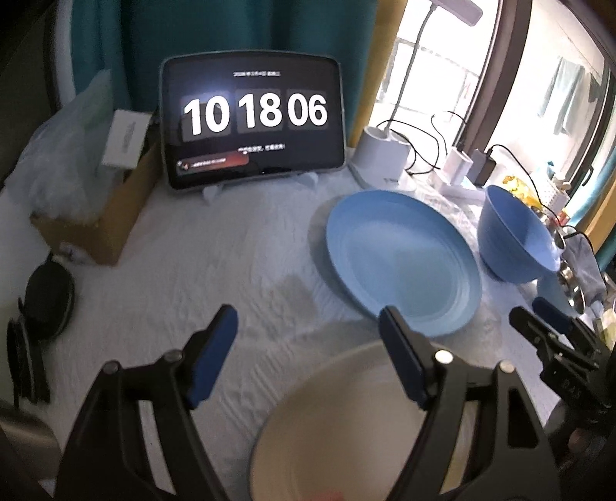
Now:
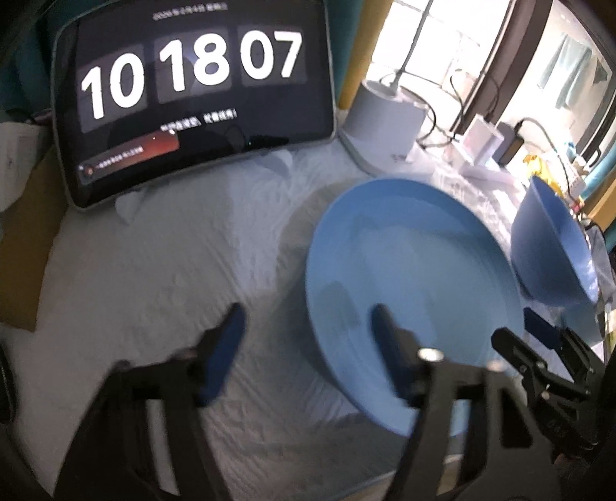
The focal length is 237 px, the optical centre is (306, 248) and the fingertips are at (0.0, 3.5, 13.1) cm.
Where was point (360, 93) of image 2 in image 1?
[363, 136]
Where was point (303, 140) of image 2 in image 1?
[325, 167]
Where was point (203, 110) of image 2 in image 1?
[264, 141]
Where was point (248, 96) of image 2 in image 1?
[292, 136]
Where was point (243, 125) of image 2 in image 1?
[288, 154]
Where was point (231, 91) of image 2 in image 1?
[282, 132]
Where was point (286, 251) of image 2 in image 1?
[312, 229]
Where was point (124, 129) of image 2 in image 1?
[213, 145]
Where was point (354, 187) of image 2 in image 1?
[353, 194]
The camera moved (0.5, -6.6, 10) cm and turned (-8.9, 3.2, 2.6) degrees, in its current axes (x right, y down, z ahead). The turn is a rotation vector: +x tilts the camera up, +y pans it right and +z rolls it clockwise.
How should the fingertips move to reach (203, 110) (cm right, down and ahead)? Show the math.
Match in image 1: (264, 141)
Lens distortion: too large to triangulate
Estimated depth ~ 14.4 cm
Right of the camera ~ -7.8 cm
Down from the camera ~ -10.5 cm
Offset = (right, down, depth) - fingertips = (-7.8, -10.5, 14.4) - (0.0, 3.5, 13.1) = (-7.8, -14.0, 1.3) cm
Between the fingers? no
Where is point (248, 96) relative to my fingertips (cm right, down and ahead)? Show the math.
Match in image 1: (292, 136)
Lens distortion: too large to triangulate
Estimated depth ~ 15.6 cm
Right of the camera ~ -4.5 cm
Down from the camera ~ -12.1 cm
Offset = (right, down, depth) - fingertips = (-4.5, -12.1, 15.6) - (0.0, 3.5, 13.1) = (-4.5, -15.6, 2.5) cm
Between the fingers? no
